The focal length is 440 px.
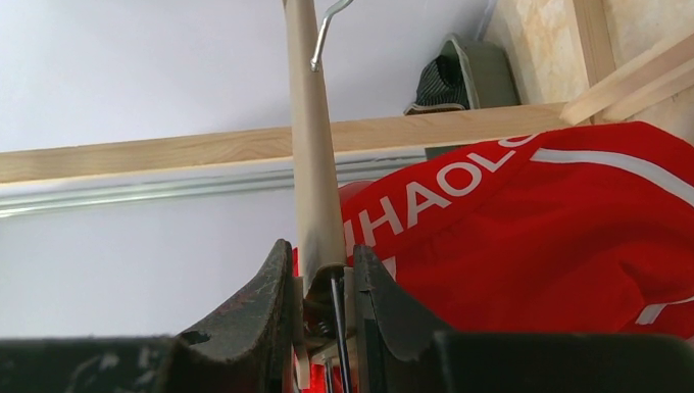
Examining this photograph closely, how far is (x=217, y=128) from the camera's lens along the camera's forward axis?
2.490ft

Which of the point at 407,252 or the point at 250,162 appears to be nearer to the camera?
the point at 407,252

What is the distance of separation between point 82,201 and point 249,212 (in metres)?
0.340

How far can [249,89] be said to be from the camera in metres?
0.670

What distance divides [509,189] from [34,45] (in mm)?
616

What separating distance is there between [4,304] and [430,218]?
958 millimetres

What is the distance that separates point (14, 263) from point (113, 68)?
51.3cm

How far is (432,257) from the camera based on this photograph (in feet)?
0.569

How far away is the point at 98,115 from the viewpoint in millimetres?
694

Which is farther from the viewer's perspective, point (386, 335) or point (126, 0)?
point (126, 0)

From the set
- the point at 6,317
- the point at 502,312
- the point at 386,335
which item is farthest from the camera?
the point at 6,317

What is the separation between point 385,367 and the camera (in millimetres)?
73

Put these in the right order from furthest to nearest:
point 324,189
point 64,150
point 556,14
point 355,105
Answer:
point 355,105 → point 556,14 → point 64,150 → point 324,189

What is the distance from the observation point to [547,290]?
0.576ft

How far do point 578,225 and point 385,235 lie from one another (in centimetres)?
7.7

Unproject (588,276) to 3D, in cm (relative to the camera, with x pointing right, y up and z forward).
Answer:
(9.6, -3.2, 17.6)

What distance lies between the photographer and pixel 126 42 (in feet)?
1.828

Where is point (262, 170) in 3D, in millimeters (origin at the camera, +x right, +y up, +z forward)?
(-170, 52, 892)

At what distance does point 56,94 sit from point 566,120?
67.1cm

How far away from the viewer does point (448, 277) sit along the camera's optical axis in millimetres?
169

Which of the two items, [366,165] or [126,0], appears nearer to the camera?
[126,0]

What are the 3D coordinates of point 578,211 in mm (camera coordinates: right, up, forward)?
(92, -6, 176)

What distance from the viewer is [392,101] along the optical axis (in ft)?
2.423
